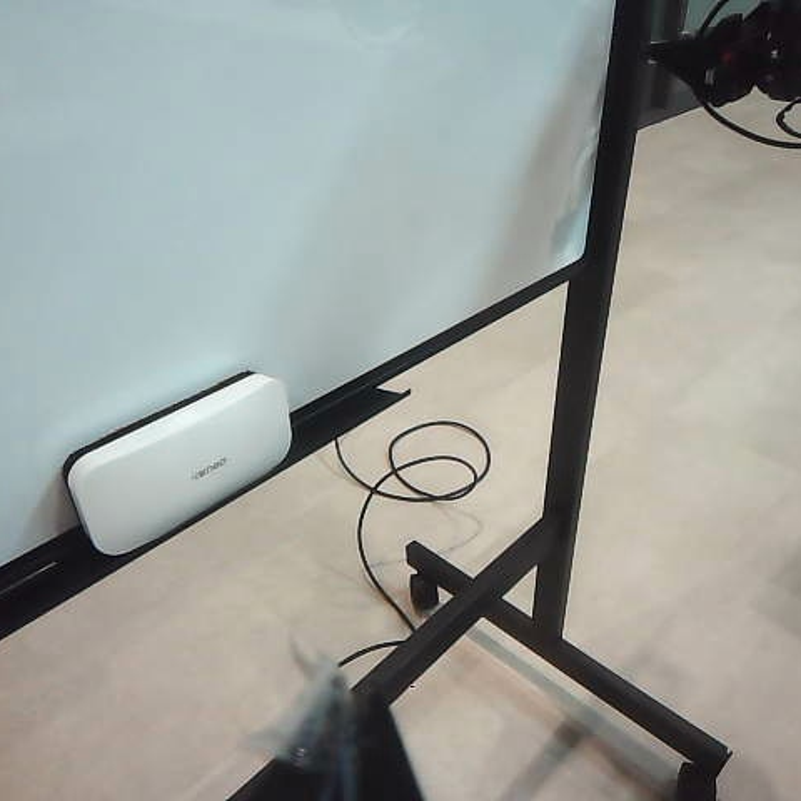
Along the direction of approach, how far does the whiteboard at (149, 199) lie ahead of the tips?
Close to 30.6cm.
